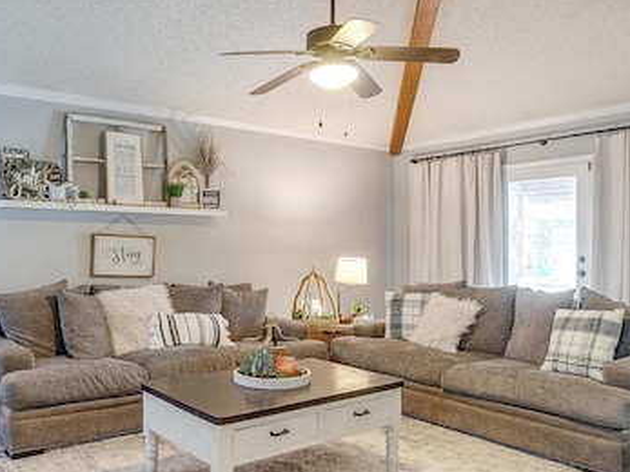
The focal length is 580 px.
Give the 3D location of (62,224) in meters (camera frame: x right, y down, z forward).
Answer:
(-2.09, -0.10, 4.53)

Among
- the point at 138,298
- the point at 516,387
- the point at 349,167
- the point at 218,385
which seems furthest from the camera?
the point at 349,167

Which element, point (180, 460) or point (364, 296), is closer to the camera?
point (180, 460)

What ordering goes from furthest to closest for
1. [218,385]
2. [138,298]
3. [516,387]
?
[138,298] → [516,387] → [218,385]

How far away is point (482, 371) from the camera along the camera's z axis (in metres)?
3.87

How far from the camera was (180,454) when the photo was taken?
3.30 metres

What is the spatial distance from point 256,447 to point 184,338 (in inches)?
76.0

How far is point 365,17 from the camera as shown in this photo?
14.9 ft

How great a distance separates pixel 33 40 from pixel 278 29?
177 centimetres

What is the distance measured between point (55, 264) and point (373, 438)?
2.82 m

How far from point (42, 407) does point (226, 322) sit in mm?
1795

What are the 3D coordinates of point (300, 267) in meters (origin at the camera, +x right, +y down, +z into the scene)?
(-0.18, 0.35, 6.22)

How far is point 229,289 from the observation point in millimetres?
5115

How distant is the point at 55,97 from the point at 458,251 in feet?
14.1

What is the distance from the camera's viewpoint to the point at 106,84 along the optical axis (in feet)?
14.9

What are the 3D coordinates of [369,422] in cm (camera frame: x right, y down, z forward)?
(28, 99, 307)

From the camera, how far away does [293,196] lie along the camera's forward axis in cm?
617

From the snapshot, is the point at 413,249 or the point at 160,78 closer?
the point at 160,78

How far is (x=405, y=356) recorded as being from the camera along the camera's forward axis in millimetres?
4380

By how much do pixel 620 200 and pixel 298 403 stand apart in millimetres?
3901

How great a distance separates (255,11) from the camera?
13.6 ft

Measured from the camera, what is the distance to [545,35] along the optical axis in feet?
15.5

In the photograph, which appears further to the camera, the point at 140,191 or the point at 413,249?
the point at 413,249
